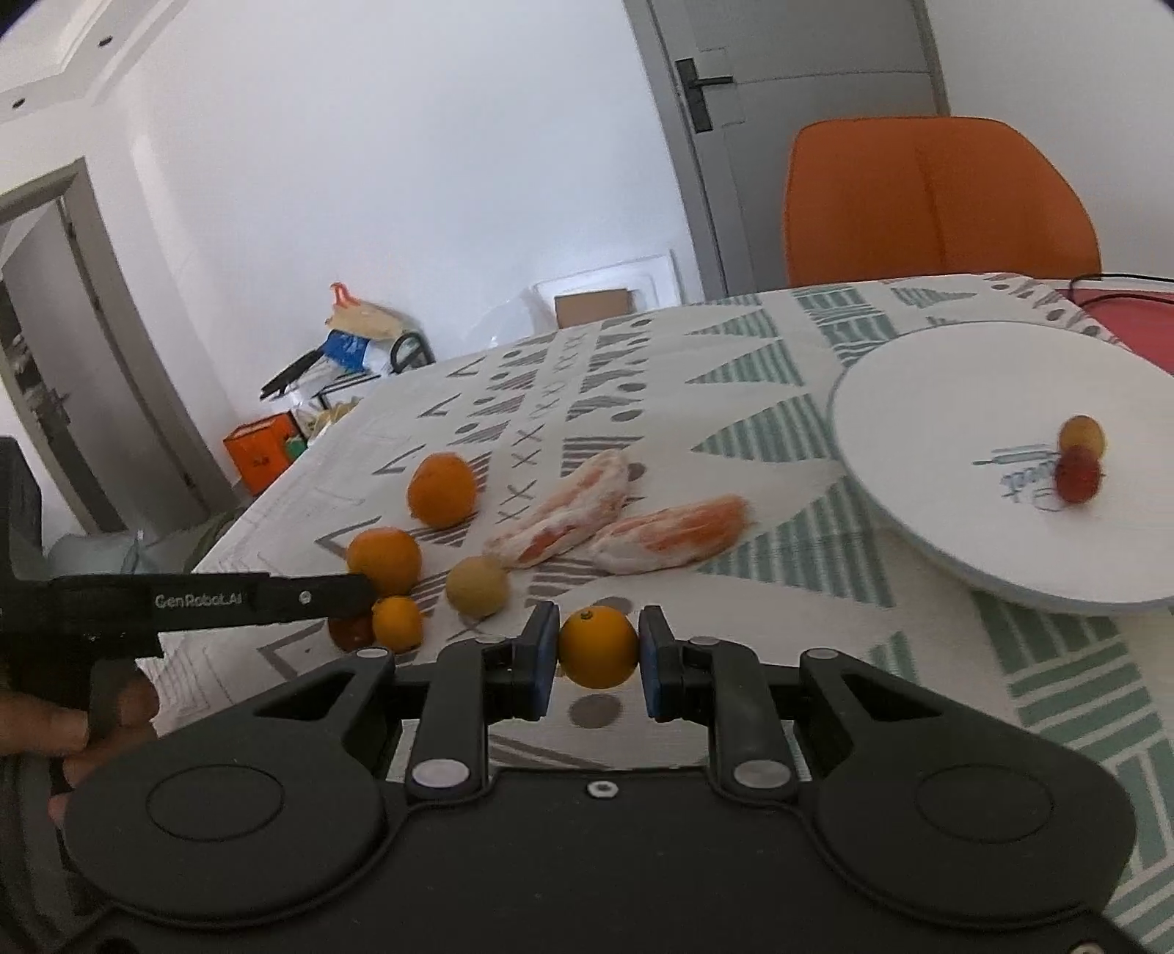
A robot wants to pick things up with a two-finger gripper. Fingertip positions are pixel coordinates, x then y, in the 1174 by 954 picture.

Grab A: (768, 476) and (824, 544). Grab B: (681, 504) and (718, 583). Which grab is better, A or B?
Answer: B

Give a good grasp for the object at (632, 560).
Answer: [[657, 509], [698, 592]]

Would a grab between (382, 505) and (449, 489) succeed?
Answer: No

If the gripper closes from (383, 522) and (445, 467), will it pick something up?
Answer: No

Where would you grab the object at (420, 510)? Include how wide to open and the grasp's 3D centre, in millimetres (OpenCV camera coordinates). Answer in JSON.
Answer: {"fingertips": [[416, 536], [483, 476]], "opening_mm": 56, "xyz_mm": [-87, 11, 303]}

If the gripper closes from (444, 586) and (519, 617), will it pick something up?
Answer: Yes

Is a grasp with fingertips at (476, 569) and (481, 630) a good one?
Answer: Yes

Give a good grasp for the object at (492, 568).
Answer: [[431, 608], [537, 578]]

